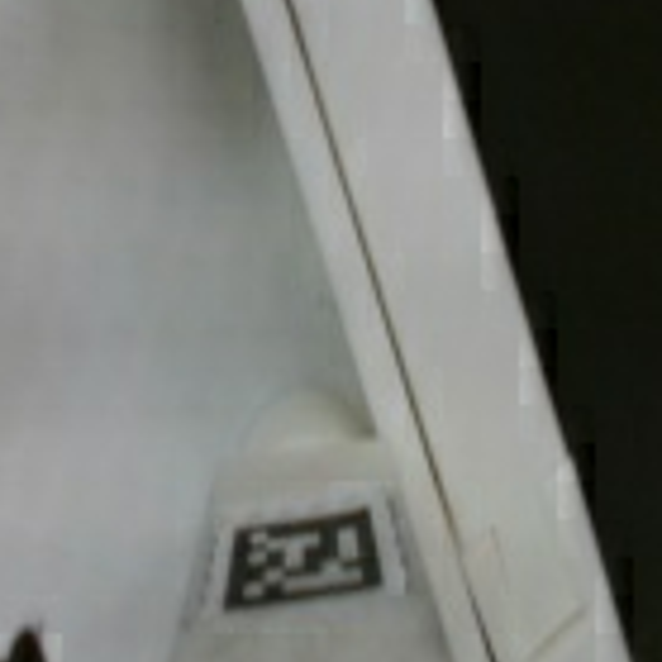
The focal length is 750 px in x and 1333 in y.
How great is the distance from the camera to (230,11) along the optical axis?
0.149m

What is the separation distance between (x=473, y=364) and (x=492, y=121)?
0.037 metres

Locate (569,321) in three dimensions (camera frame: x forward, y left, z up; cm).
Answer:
(15.8, -4.9, 0.1)

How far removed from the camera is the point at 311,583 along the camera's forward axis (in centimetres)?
9.3

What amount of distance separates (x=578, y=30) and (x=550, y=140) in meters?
0.013

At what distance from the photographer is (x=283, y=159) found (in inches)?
5.99

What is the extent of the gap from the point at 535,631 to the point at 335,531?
49mm

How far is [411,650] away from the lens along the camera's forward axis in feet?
0.258

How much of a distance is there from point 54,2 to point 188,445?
0.057 m

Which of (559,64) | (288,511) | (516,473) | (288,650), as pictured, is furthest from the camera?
(559,64)

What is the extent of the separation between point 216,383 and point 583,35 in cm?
8.4

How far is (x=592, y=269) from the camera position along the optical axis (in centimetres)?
15.7

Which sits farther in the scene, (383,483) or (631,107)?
(631,107)

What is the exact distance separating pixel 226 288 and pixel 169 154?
0.063 feet

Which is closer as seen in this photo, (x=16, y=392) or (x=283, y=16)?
(x=283, y=16)

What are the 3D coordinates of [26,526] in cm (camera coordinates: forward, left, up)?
(15.7, 6.5, -2.3)

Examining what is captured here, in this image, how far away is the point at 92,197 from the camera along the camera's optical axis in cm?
15.2

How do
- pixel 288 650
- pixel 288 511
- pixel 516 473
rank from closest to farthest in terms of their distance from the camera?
pixel 288 650 < pixel 288 511 < pixel 516 473

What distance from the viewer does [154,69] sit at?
0.150m

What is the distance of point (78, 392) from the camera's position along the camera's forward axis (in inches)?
6.12

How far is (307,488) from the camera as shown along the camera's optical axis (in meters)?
0.118

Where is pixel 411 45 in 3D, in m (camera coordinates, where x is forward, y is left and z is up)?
(0.125, -0.013, 0.027)

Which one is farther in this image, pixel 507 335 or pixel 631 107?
pixel 631 107
